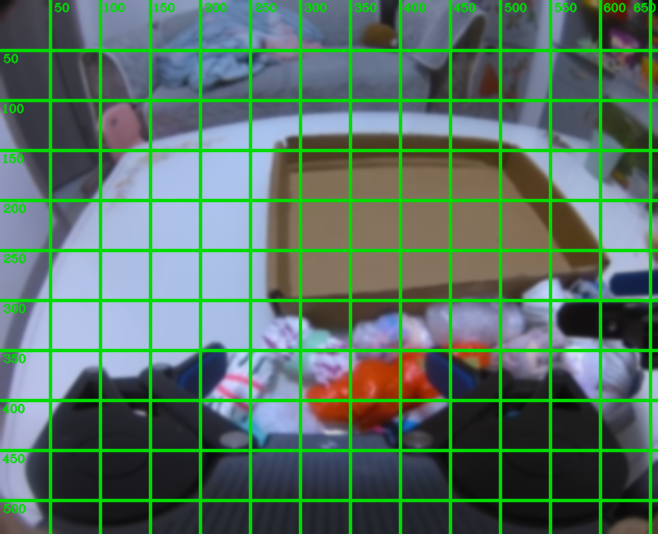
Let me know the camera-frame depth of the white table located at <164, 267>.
~11.0 in
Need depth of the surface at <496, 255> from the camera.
~10.7 in
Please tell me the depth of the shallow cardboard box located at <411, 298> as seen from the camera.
~8.1 in
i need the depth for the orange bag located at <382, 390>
~6.4 in
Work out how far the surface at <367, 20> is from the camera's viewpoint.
~45.6 in
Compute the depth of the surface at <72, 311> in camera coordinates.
~9.6 in
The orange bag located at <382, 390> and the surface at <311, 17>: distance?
~66.4 in
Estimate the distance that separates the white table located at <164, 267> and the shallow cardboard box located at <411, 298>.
~9.2 in
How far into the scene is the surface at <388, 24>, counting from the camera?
~45.3 in
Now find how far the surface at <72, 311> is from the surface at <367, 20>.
~67.2 in
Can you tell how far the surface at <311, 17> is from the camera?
~44.5 in
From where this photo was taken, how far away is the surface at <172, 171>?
~15.5 in
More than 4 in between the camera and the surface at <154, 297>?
Yes
